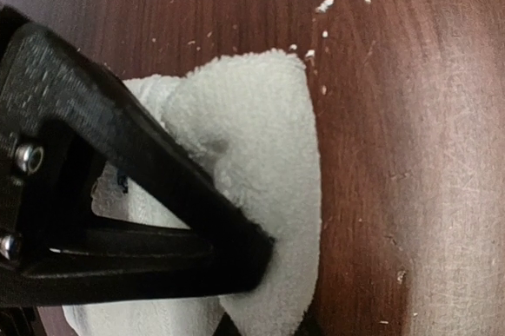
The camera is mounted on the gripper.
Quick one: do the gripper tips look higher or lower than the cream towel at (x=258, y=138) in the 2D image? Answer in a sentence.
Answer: The gripper tips are lower in the 2D image.
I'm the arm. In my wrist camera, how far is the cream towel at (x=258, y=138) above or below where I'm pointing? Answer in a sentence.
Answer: In the wrist camera image, the vertical offset of the cream towel at (x=258, y=138) from the gripper's pointing line is 0.057 m up.
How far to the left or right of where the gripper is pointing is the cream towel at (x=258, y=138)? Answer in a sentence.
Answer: Relative to the jaws, the side-to-side position of the cream towel at (x=258, y=138) is 0.003 m to the left.
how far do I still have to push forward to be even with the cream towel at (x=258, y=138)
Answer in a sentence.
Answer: The approach depth from the fingertips to the cream towel at (x=258, y=138) is about 0.020 m.
